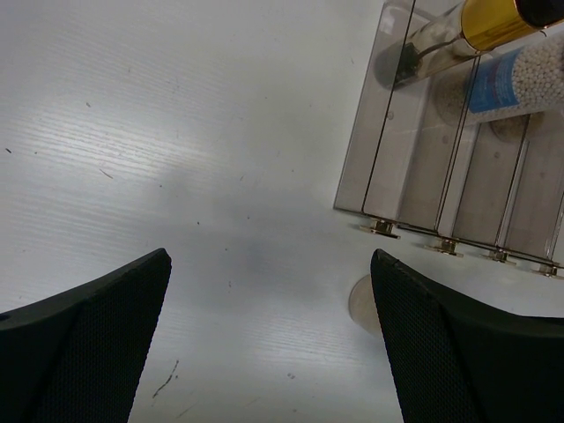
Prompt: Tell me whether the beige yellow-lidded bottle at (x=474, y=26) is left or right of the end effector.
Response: right

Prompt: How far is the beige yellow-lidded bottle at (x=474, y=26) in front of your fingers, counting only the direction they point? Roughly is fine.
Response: 7 in

